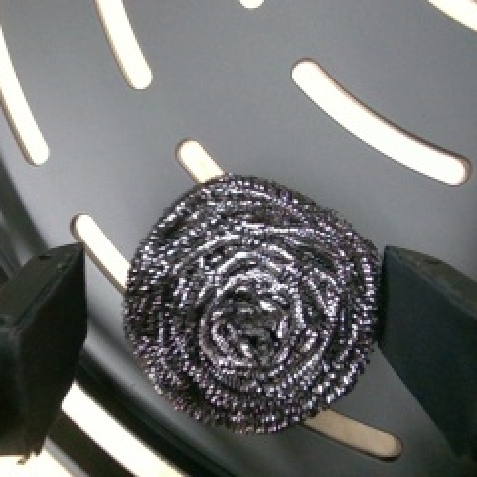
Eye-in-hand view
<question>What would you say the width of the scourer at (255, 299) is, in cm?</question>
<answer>5.6</answer>
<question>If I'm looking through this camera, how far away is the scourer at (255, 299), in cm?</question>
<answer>9.2</answer>
